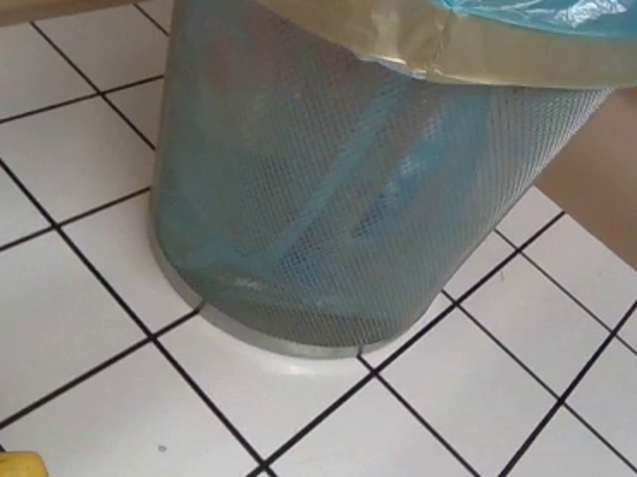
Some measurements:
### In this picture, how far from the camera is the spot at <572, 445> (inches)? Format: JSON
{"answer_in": 17.7}

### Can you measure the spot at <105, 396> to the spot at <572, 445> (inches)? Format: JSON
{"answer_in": 11.8}

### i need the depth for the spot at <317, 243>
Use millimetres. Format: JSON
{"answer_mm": 342}

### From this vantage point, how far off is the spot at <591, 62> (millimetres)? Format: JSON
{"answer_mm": 230}

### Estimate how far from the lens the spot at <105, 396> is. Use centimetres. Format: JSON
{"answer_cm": 37.4}

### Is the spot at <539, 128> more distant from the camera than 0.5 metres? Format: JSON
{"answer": false}

